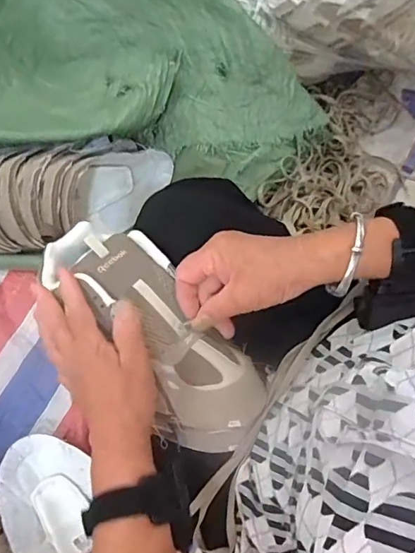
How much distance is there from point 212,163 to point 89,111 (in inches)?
8.80

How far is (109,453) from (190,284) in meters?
0.16

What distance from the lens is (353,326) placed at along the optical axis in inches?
16.09

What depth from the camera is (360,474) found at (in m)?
0.24

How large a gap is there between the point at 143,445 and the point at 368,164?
0.78 m

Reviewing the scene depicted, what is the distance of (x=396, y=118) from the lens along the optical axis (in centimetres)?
99.1

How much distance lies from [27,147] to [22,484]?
532 millimetres

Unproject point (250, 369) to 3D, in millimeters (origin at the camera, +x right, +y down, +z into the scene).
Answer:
(37, 87, 404)

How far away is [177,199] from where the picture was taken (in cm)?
45.8

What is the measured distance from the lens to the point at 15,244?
80.4 centimetres

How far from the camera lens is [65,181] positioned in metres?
0.74

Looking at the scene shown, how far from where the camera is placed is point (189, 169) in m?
0.88

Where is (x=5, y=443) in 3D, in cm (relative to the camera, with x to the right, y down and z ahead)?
(-35.0, 29.4, 73.9)

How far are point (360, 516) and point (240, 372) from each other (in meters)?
0.18

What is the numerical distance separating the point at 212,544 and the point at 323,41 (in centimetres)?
79.8

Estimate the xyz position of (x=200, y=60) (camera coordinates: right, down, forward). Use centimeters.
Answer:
(-1.8, -36.0, 86.6)

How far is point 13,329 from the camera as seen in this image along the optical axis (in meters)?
0.82

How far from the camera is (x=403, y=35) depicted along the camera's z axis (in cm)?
82.1
